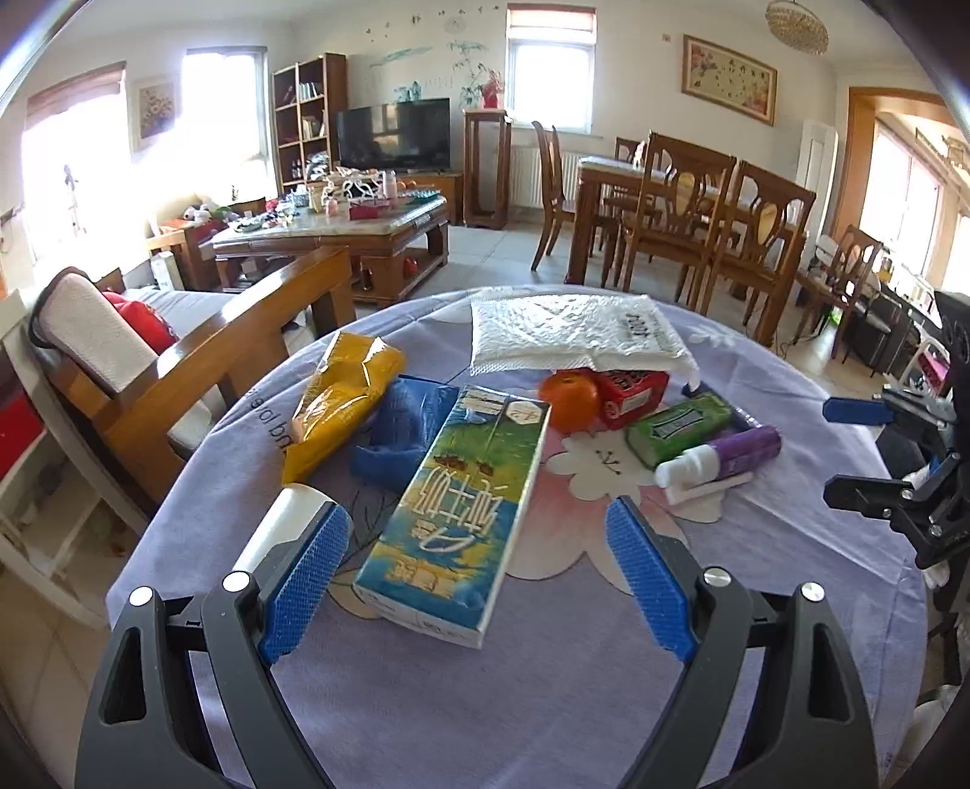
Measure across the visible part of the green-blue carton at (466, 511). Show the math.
True size ≈ 4.6 cm
Endpoints: (405, 491), (520, 530)
Size in the image = √((520 - 405)² + (530 - 491)²) = 121 px
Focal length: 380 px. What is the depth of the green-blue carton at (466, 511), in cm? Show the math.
Depth = focal length × true size / size in the image = 380 × 4.6 / 121 = 14.4 cm
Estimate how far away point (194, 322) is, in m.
1.11
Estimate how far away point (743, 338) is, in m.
0.32
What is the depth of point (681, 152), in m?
1.19
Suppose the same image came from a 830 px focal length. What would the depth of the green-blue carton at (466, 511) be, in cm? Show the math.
Depth = focal length × true size / size in the image = 830 × 4.6 / 121 = 31.6 cm
